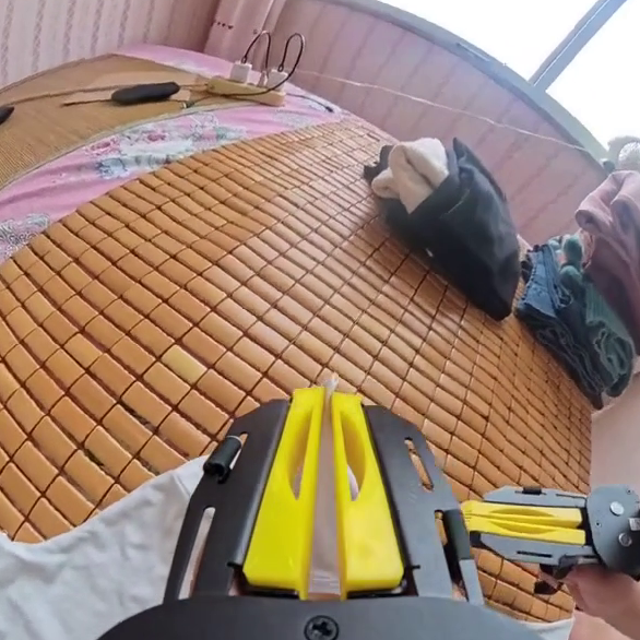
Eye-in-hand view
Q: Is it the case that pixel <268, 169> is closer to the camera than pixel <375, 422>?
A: no
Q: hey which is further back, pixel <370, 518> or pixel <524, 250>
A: pixel <524, 250>
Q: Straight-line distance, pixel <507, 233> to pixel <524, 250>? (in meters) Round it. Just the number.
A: 0.35
